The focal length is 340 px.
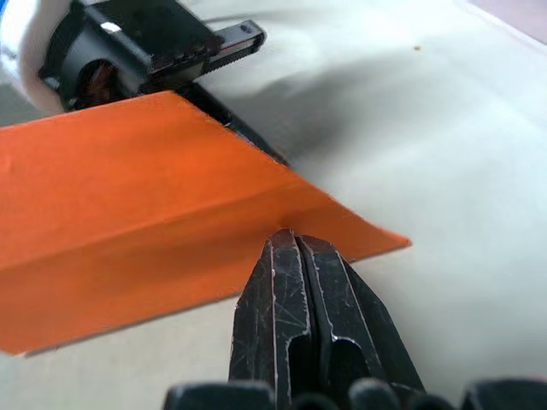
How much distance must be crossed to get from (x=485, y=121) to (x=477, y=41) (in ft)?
0.207

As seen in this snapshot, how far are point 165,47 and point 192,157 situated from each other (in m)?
0.044

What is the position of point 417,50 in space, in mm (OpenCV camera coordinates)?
(82, -86, 188)

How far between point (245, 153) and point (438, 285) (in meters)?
0.080

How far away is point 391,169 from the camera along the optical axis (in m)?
0.145

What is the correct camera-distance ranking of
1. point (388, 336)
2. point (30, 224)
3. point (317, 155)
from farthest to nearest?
point (317, 155), point (30, 224), point (388, 336)

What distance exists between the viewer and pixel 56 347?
112 millimetres

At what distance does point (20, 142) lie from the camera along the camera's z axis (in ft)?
0.277

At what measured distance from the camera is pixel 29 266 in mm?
83

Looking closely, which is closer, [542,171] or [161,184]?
[161,184]

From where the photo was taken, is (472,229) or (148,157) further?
(472,229)

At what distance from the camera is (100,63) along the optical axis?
109 millimetres

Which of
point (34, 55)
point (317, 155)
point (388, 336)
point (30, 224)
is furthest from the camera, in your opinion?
point (317, 155)

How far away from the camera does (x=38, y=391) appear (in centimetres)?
10.6

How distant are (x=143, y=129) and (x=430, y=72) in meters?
0.157

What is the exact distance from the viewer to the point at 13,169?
8.3cm

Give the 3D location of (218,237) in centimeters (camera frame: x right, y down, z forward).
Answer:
(-1.6, 1.0, 9.9)

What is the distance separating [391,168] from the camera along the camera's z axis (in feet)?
0.477

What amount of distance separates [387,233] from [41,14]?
0.135 meters

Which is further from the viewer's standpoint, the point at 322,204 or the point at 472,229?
the point at 472,229

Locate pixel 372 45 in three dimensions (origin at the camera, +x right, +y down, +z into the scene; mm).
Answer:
(58, -93, 196)

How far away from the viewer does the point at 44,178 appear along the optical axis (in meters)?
0.084

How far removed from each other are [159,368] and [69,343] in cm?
3.4
